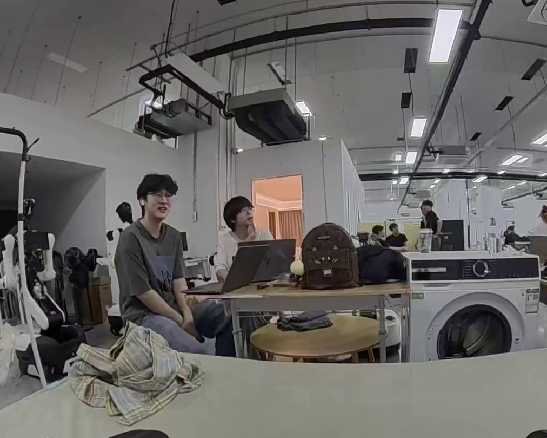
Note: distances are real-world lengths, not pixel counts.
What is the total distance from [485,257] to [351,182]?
19.537ft

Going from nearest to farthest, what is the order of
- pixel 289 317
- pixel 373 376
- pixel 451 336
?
pixel 373 376, pixel 451 336, pixel 289 317

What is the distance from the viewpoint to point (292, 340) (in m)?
1.500

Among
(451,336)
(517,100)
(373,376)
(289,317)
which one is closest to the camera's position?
(373,376)

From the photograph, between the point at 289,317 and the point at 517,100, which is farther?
the point at 517,100

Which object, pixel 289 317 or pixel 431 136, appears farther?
pixel 431 136

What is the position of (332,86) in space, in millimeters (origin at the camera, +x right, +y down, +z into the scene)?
(1276, -3260, 7066)

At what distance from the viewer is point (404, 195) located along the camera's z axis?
23.216 ft

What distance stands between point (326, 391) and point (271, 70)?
6.861 metres

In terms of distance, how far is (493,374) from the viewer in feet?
1.840

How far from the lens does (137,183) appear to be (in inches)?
202.78

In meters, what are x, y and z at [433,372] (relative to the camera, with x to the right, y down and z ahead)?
(0.408, 0.394, 0.650)

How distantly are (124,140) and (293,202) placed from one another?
11.653ft

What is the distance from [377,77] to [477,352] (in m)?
7.099

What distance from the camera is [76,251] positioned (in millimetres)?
4132

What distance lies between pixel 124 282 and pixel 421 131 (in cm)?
684.8

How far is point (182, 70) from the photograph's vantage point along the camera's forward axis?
3933mm

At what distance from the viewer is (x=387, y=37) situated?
5431mm

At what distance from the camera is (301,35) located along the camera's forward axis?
3.695 metres

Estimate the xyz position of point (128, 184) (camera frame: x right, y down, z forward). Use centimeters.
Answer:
(-246.2, -66.2, 498.4)

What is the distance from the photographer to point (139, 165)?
526.2 centimetres

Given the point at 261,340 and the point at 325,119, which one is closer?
the point at 261,340

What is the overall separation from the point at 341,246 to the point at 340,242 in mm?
16
